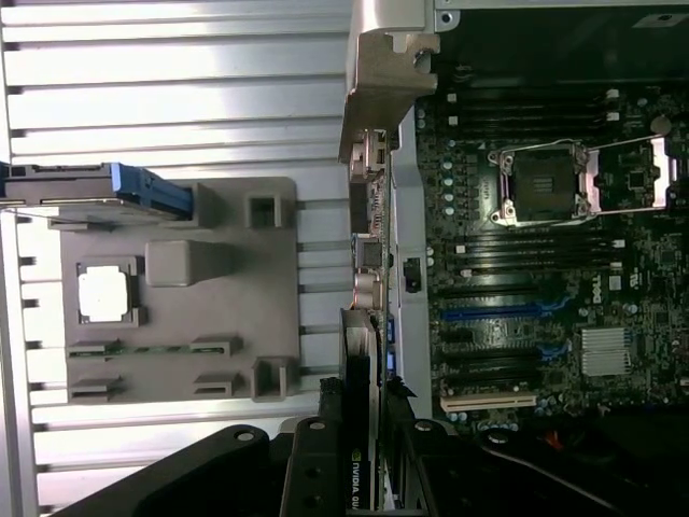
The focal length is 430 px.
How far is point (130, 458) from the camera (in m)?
0.406
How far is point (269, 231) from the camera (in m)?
0.399
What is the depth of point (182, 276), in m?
0.257
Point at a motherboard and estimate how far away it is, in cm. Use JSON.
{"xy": [556, 185], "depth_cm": 39.2}
